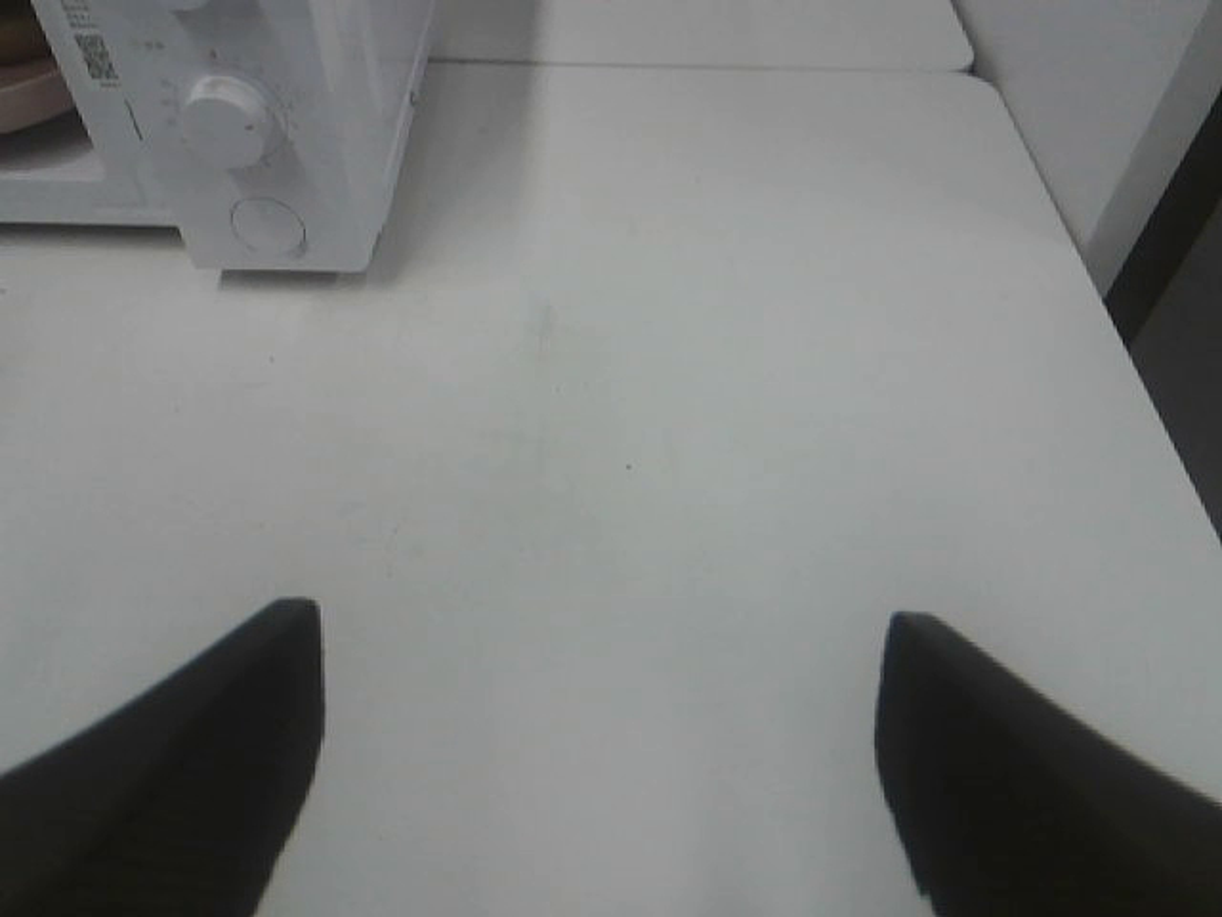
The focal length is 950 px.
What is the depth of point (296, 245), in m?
0.484
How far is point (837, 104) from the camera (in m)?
0.641
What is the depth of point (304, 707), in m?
0.109
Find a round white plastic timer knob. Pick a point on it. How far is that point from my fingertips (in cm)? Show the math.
Where the fingertips would meet: at (614, 671), depth ~ 12.0 cm
Round white plastic timer knob: at (226, 119), depth ~ 41.5 cm
Forward = object depth - fingertip depth = 41.5 - 12.0 = 29.5 cm
Right of the fingertips ~ -16.7 cm
Down from the fingertips ~ -16.2 cm
Total distance = sqrt(forward**2 + right**2 + down**2) = sqrt(29.5**2 + (-16.7)**2 + (-16.2)**2) = 37.6 cm
